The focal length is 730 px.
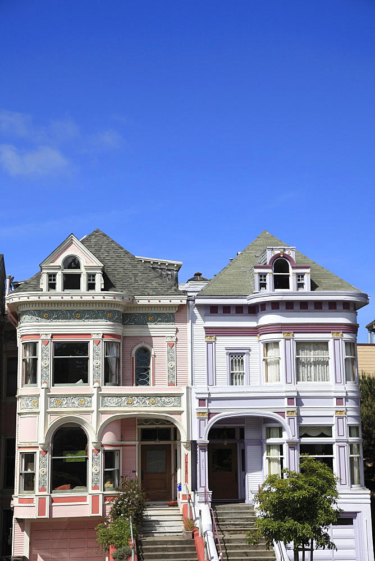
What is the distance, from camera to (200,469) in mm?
28953

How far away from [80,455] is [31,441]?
201 cm

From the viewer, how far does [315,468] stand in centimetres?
2519

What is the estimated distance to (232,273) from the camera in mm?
32812

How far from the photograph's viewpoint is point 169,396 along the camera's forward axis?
29.7 m

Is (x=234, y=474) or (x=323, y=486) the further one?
(x=234, y=474)

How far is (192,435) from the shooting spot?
96.6ft

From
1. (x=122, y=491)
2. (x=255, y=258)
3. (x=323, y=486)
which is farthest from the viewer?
(x=255, y=258)

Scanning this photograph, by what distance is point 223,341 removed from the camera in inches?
1241

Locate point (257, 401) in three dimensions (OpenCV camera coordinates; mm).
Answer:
(2825, 4890, 29672)

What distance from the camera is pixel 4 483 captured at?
33.0 metres

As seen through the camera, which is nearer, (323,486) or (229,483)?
(323,486)

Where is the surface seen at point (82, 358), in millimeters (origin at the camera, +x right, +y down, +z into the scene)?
(-4331, 3199, 30203)

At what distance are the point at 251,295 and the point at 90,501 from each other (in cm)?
1064

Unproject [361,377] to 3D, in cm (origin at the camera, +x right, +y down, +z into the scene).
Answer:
(935, 522, 3938)

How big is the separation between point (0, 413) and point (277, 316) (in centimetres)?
1325

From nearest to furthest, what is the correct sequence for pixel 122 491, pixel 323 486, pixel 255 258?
pixel 323 486 → pixel 122 491 → pixel 255 258

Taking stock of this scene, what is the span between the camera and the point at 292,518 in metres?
23.5

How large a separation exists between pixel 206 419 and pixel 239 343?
3882 mm

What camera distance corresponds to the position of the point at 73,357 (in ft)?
98.9

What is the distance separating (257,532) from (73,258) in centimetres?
1346

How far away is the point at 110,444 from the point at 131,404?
1.80 metres
